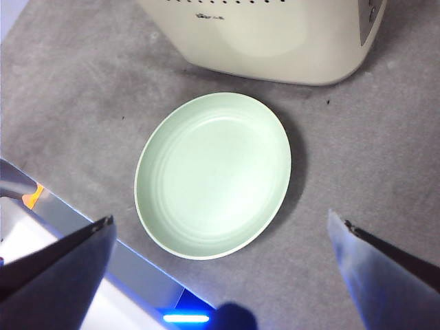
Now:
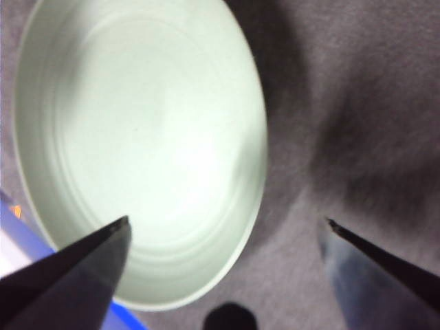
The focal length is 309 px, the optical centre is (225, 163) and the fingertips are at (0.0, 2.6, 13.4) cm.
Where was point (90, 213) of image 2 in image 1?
[170, 218]
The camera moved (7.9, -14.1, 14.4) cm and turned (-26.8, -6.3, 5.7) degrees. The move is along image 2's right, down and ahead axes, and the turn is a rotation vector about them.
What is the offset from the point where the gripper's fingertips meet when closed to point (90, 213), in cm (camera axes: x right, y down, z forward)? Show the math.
Match in image 1: (170, 218)
Lens distortion: small
Without the rotation = (170, 218) rotated by (26.8, 6.3, -5.7) degrees = (203, 74)
Disparity in y = 74 - 213 = -139 px
Pixels from centre = 74 - 163 = -89 px
Depth = (focal length × move down - pixels from centre × move ahead) / disparity = (309 × (-14.1) - (-89) × 14.4) / (-139) = (-4356.9 - (-1281.6)) / (-139) = -3075.3 / (-139) = 22.1 cm
Right of the camera = (x - centre x) × depth / focal length = (90 - 225) × 22.1 / 309 = -9.7 cm
Down from the camera = (y - centre y) × depth / focal length = (213 - 163) × 22.1 / 309 = 3.6 cm
From the fingertips = (right, down, depth) - fingertips = (-9.7, 3.6, 22.1) - (0.0, 2.6, 13.4) = (-9.7, 1.0, 8.7) cm
Between the fingers? no
